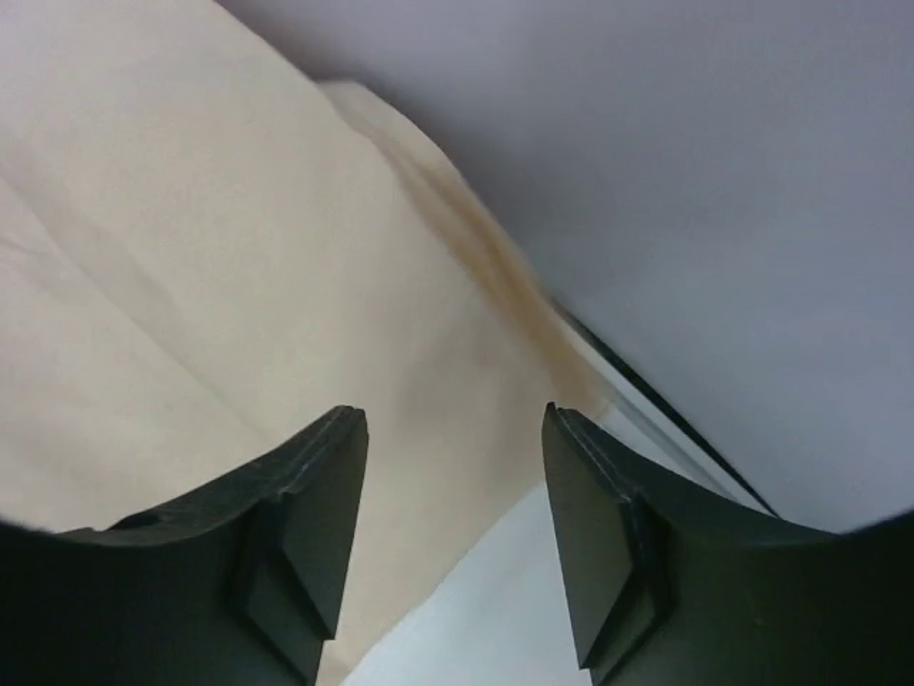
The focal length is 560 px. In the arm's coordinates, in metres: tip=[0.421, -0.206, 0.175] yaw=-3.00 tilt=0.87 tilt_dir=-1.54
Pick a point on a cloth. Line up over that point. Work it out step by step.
Cloth: pixel (213, 257)
Where the gripper would land: (408, 371)
Offset right in the image ~ -0.105 m
Offset up in the image ~ 0.061 m
Image right, in the arm's axes = (cos(yaw), sin(yaw)) = (cos(-3.00), sin(-3.00)) = (-0.990, -0.141)
Image up, in the arm's axes = (-sin(yaw), cos(yaw)) = (0.141, -0.990)
Move = offset right * image right + offset up * image up = -0.105 * (-0.990, -0.141) + 0.061 * (0.141, -0.990) = (0.113, -0.046) m
Goal = tip + move = (0.421, -0.206) + (0.113, -0.046) = (0.534, -0.252) m
Distance to move = sqrt(0.113**2 + (-0.046)**2) = 0.122 m
Already lined up (within 0.02 m)? 0.122 >= 0.02, so no
